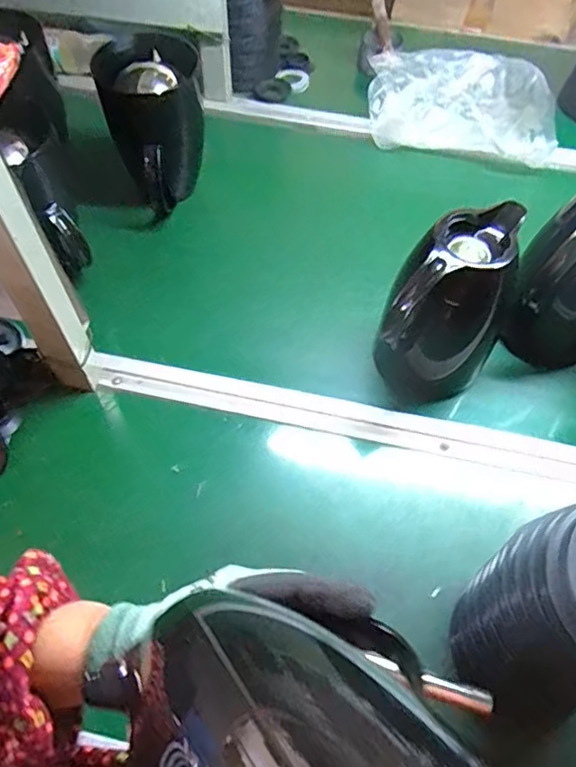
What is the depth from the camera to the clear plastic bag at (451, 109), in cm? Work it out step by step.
Opposite edges: (366, 93), (555, 117)
True size across the view ≈ 30.4 cm
Size in the image = √((555 - 366)² + (117 - 93)²) = 191 px
Focal length ≈ 550 px
Distance from the camera = focal length · true size / size in the image = 550 · 30.4 / 191 = 87.5 cm
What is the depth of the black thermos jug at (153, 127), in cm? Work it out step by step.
Opposite edges: (112, 39), (166, 218)
True size across the view ≈ 24.8 cm
Size in the image = √((166 - 112)² + (218 - 39)²) = 187 px
Distance from the camera = focal length · true size / size in the image = 550 · 24.8 / 187 = 72.9 cm
